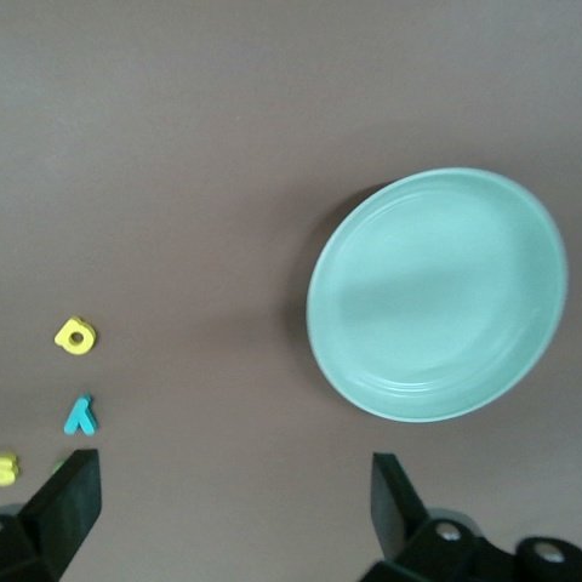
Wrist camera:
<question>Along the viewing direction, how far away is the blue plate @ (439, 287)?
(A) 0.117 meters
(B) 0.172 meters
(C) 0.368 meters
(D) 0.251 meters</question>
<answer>(C) 0.368 meters</answer>
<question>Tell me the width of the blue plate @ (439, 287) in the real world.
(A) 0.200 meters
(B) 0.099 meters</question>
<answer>(A) 0.200 meters</answer>
